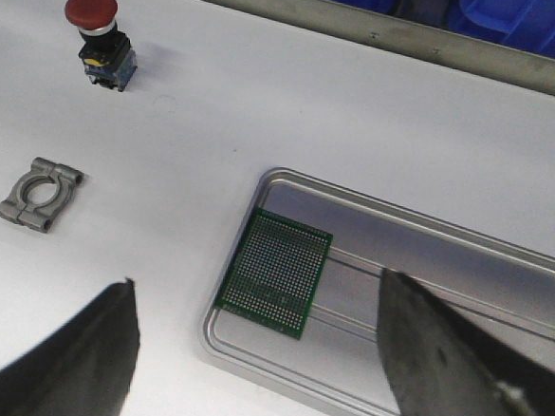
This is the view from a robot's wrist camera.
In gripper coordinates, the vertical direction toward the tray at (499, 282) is down.
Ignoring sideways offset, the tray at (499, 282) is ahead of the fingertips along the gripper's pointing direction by 17.3cm.
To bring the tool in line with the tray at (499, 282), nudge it right.
